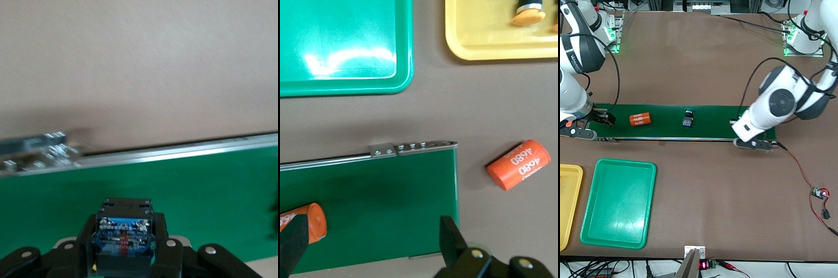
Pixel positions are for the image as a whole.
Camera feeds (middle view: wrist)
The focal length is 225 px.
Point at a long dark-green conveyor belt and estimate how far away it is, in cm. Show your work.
Position in the image: (378, 184)
Edge pixels: (324, 159), (340, 266)
Apparent size = sqrt((340 - 324)^2 + (266 - 159)^2) = 108 px
Actual size ≈ 15.3 cm
Distance = focal length * actual size / apparent size = 225 * 15.3 / 108 = 31.9 cm
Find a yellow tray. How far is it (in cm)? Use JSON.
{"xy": [477, 49], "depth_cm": 31.7}
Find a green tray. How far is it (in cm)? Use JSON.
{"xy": [313, 34], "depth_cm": 31.1}
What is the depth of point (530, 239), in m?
0.412
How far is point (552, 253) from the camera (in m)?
0.423
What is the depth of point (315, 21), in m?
0.308
